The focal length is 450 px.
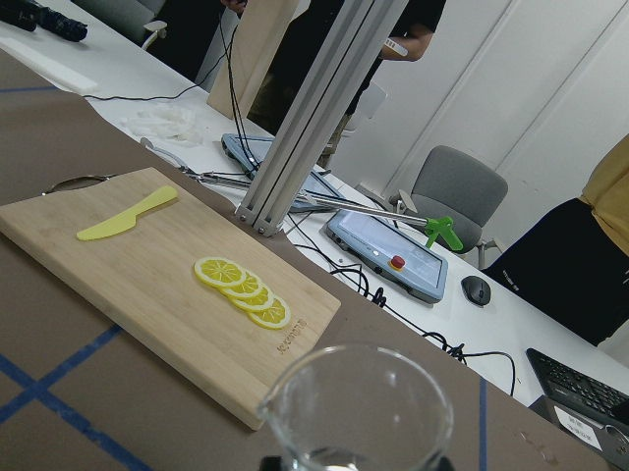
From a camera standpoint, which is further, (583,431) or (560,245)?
(560,245)

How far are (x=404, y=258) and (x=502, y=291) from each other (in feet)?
1.326

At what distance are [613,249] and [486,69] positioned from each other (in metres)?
1.314

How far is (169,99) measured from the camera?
1.205 metres

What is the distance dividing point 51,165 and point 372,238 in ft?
2.225

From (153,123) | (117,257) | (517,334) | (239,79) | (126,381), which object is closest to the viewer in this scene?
(126,381)

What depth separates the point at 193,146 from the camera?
1047mm

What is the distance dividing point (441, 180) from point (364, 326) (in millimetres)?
1608

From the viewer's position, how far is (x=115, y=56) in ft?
4.147

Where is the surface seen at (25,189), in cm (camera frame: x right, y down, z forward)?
(-32.5, -4.9, 50.6)

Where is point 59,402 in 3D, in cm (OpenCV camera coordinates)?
(-19.2, 12.7, 34.0)

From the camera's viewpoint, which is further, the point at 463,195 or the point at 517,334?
the point at 463,195

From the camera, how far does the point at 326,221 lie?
1.075 metres

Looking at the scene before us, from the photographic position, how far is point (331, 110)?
22.67 inches

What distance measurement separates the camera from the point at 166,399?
0.386 m

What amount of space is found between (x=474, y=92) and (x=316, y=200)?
1.587m

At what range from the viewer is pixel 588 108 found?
216.6 centimetres

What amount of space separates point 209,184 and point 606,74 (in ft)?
6.743

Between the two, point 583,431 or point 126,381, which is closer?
point 126,381

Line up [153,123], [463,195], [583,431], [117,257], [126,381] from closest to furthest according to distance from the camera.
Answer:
[126,381] < [117,257] < [583,431] < [153,123] < [463,195]

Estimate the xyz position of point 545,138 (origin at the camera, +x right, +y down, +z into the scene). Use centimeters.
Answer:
(114.8, -47.6, 226.4)

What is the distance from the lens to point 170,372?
1.344 ft

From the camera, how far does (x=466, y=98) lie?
230.0cm
